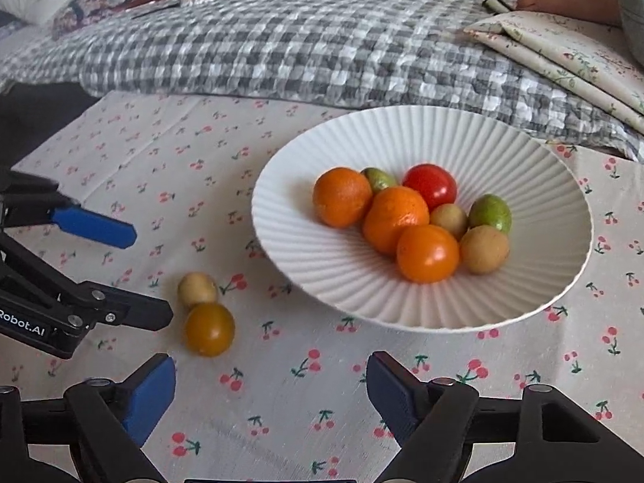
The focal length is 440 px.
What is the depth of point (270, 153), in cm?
38.6
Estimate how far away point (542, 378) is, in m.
0.195
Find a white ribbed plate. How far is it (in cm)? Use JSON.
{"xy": [489, 157], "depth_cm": 29.2}
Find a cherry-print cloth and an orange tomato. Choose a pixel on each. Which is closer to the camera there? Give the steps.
Cherry-print cloth: at (643, 341), depth ≈ 18.8 cm
Orange tomato: at (396, 208), depth ≈ 24.9 cm
Comparison: 18.8 < 24.9
Answer: cherry-print cloth
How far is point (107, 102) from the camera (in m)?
0.570
